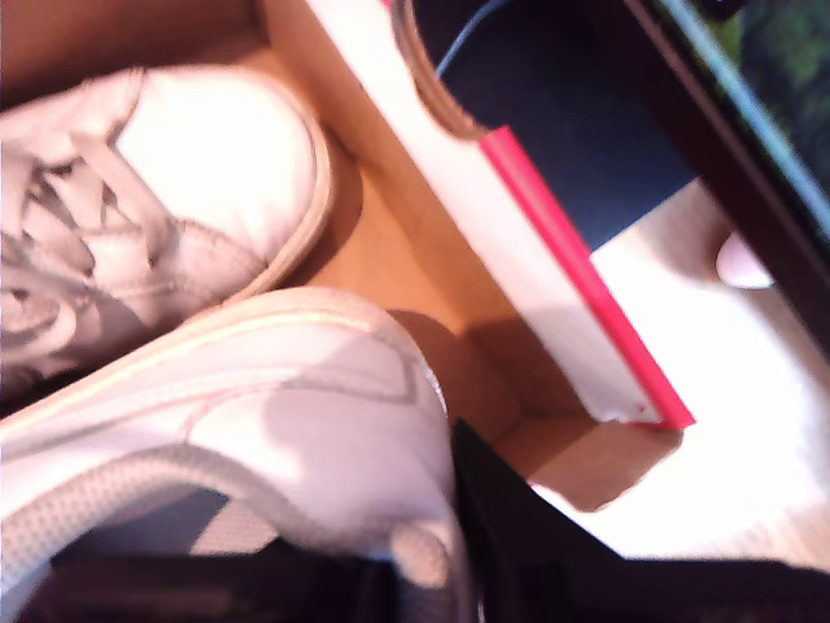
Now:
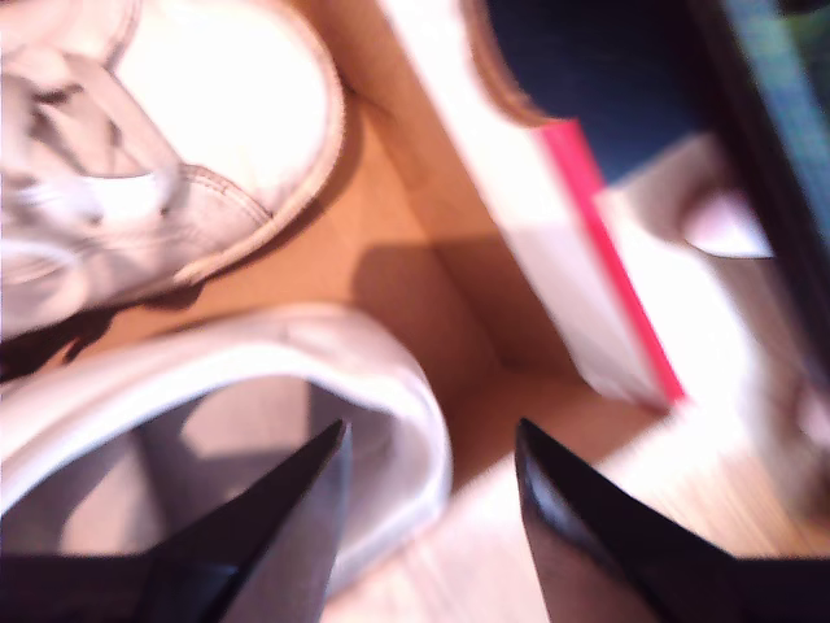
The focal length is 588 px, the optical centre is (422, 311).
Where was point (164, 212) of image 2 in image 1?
[153, 261]
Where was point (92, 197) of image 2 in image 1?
[85, 251]
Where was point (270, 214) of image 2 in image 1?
[264, 264]
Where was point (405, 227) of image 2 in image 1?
[410, 276]
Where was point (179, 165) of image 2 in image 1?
[167, 218]
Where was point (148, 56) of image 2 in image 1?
[146, 129]
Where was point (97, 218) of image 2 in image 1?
[89, 269]
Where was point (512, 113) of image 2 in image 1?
[459, 134]
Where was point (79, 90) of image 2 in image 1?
[81, 161]
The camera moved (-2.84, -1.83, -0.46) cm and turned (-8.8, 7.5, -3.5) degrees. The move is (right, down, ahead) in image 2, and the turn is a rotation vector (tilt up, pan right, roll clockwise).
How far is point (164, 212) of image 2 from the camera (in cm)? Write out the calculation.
Same point in image 1: (153, 261)
Lens distortion: small
Without the rotation = (153, 261) rotated by (8.8, -7.5, 3.5) degrees = (51, 140)
Disparity in x = 51 - 164 = -113 px
Pixels from centre = 51 - 422 = -371 px
Depth = (focal length × move right - pixels from centre × move ahead) / disparity = (588 × (-2.84) - (-371) × (-0.46)) / (-113) = (-1669.92 - 170.66) / (-113) = -1840.58 / (-113) = 16.3 cm
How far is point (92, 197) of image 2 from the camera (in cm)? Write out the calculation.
Same point in image 1: (85, 251)
Lens distortion: small
Without the rotation = (85, 251) rotated by (8.8, -7.5, 3.5) degrees = (-32, 121)
Disparity in x = -32 - 92 = -124 px
Pixels from centre = -32 - 422 = -454 px
Depth = (focal length × move right - pixels from centre × move ahead) / disparity = (588 × (-2.84) - (-454) × (-0.46)) / (-124) = (-1669.92 - 208.84) / (-124) = -1878.76 / (-124) = 15.2 cm
